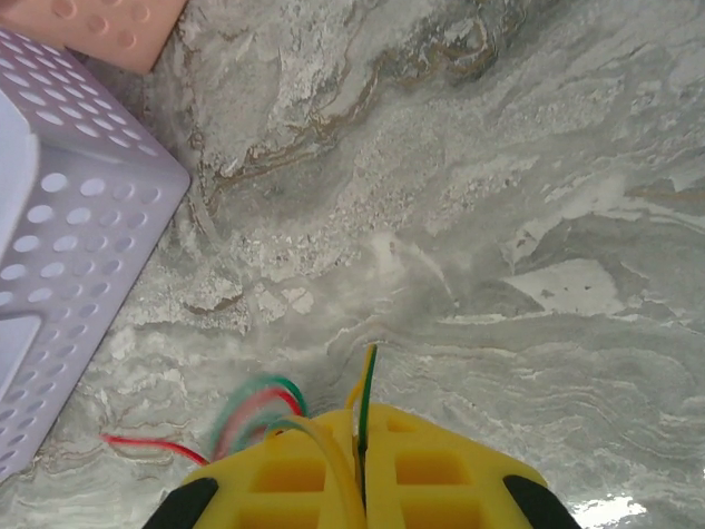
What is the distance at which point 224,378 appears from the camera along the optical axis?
218mm

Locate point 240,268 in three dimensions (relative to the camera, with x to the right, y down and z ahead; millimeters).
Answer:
(-55, 2, 214)

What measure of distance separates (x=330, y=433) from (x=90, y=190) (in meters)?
0.155

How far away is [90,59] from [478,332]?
0.276 meters

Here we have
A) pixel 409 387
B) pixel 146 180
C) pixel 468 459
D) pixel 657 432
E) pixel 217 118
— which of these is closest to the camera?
pixel 468 459

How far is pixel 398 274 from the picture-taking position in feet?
0.585

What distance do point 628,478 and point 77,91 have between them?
278 mm

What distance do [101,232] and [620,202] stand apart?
8.32 inches

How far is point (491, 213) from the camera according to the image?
0.162 meters

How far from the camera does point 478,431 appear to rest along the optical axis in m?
0.164

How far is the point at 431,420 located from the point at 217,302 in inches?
4.66

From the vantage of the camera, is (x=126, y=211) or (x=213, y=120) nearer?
(x=126, y=211)

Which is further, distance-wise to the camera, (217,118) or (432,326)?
(217,118)

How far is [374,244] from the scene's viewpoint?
183 millimetres

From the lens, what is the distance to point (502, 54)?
0.527 feet

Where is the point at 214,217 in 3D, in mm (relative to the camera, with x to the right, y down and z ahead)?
(-70, -24, 221)

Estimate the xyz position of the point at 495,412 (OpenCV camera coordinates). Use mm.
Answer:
(53, 55, 161)

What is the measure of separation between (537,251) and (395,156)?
0.067 metres

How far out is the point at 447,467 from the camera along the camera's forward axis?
0.071 meters

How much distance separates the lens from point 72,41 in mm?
205

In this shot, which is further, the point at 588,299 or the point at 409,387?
the point at 409,387

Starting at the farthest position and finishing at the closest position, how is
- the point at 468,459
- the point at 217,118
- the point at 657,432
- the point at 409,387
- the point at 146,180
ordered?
the point at 217,118
the point at 146,180
the point at 409,387
the point at 657,432
the point at 468,459

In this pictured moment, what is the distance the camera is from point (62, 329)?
0.725 feet
